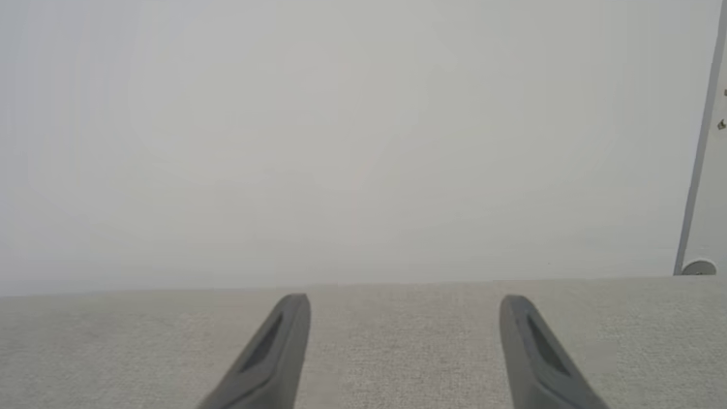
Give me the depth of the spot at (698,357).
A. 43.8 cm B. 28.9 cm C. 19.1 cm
B

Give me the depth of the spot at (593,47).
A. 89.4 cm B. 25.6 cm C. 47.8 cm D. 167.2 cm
C

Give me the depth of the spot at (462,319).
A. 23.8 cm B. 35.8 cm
B

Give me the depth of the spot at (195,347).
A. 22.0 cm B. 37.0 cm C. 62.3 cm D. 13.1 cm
B

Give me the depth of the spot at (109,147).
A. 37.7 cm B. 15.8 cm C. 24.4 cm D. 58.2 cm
D

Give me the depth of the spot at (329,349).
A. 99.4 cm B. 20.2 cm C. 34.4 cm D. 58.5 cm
C

